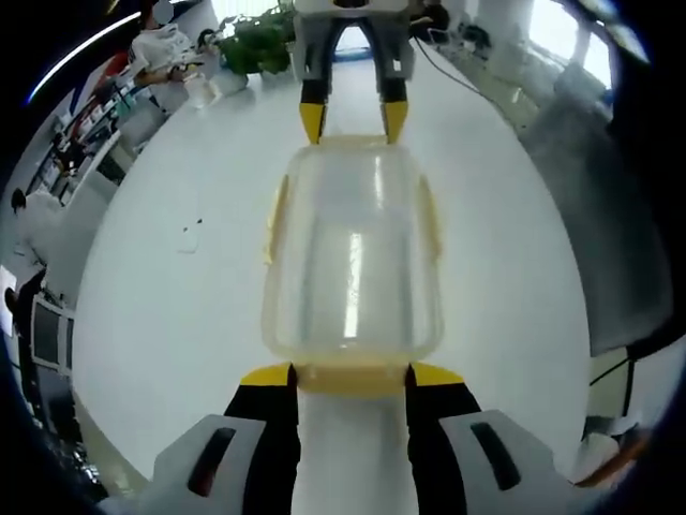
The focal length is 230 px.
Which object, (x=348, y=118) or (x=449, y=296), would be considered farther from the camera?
(x=348, y=118)

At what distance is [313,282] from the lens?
0.654 ft

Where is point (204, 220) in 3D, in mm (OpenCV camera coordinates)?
(-230, -58, 303)

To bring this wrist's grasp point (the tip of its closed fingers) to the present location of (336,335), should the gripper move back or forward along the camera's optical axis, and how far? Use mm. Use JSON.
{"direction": "forward", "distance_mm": 54}

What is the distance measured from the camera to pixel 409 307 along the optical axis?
19.1 centimetres

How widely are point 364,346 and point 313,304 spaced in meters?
0.056

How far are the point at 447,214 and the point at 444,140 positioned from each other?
16.2 cm

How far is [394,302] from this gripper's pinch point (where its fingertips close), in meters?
0.080

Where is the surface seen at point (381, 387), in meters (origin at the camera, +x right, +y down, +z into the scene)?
(0.016, 0.066, 0.101)

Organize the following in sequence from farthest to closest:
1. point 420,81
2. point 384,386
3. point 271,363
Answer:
point 420,81
point 271,363
point 384,386

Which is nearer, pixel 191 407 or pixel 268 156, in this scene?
pixel 191 407

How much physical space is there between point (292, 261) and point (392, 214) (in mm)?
110

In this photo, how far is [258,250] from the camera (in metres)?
0.267

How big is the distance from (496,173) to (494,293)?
0.657 feet

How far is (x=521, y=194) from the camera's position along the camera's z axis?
268 millimetres

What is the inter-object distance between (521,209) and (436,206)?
0.460 feet

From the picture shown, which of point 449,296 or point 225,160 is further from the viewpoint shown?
point 225,160

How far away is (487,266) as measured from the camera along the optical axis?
230 millimetres

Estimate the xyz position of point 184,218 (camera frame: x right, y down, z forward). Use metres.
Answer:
(-0.285, -0.067, 0.313)

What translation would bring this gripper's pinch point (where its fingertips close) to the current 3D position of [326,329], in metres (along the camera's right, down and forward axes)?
(-0.017, 0.009, 0.057)

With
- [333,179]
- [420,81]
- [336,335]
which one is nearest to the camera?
[336,335]

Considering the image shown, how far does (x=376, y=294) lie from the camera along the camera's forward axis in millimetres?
193

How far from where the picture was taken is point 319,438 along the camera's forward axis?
0.172 meters

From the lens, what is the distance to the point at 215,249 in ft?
0.907

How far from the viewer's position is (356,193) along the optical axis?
238 mm

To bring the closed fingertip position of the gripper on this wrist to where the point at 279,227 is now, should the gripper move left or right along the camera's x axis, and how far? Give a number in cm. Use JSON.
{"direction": "left", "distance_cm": 6.9}

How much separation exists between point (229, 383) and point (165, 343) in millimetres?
128
